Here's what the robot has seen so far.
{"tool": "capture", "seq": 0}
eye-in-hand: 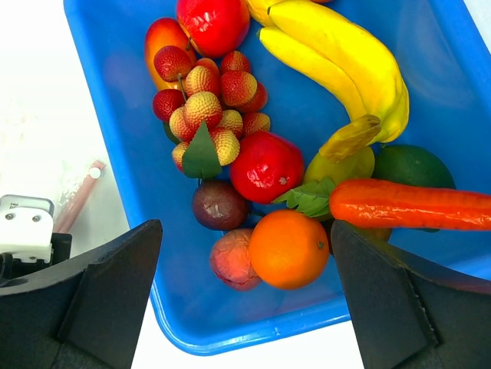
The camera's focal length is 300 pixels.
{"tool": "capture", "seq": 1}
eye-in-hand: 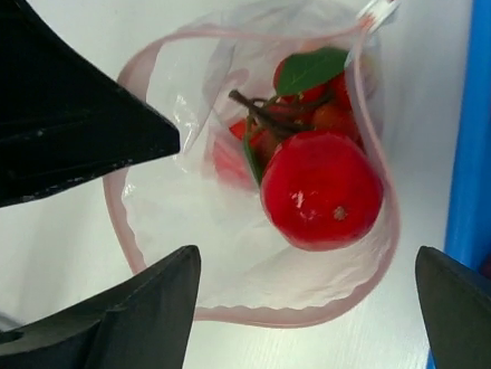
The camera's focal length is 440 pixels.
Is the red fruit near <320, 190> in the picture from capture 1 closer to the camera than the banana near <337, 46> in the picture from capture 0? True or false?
true

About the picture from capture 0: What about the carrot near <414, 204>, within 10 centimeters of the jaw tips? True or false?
false

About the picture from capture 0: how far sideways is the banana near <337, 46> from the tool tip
right: 8.9 centimeters

